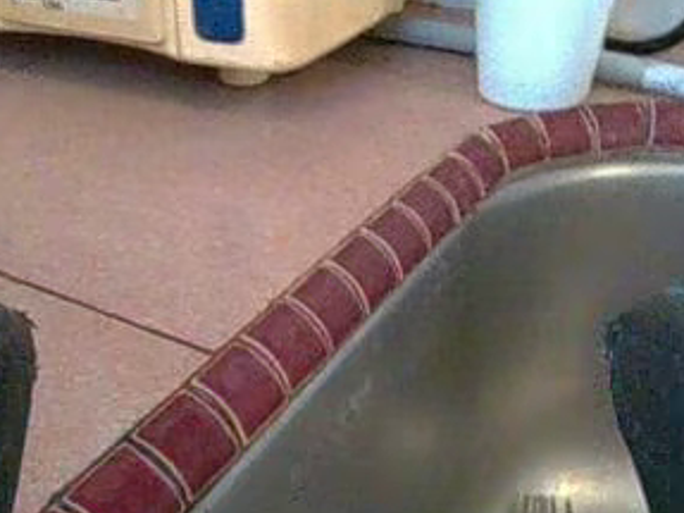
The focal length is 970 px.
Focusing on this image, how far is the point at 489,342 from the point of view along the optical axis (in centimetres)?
30.2

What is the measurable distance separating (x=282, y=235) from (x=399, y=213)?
3.4 cm

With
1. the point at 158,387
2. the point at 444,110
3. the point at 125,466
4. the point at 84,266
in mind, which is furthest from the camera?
the point at 444,110

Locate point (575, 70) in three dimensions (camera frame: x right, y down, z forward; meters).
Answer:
(0.073, -0.059, 0.313)

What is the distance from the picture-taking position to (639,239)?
0.313 meters

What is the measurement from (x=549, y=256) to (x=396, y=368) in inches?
3.10

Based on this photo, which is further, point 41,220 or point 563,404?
point 563,404

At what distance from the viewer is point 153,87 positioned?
33.5 centimetres

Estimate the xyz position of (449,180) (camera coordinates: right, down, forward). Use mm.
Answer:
(30, -22, 283)

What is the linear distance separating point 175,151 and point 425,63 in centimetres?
11.1

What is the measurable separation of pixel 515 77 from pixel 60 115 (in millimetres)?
150

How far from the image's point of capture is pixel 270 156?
0.289 meters

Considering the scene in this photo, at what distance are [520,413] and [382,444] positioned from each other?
3.21 inches

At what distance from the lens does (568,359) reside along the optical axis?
1.055 ft

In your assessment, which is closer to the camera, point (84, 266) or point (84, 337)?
point (84, 337)

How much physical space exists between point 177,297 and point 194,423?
4.4cm

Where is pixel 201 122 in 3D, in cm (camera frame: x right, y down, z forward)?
(-4.7, -4.4, 31.0)

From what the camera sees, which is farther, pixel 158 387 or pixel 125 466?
pixel 158 387

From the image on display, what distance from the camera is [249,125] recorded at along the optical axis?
309 mm

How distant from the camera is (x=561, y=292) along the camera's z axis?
0.312 meters

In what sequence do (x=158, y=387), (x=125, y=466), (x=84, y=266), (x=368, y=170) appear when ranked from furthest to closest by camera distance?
(x=368, y=170) > (x=84, y=266) > (x=158, y=387) > (x=125, y=466)

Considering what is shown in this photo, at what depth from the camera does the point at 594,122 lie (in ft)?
1.049

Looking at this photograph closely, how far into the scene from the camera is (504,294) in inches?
11.92
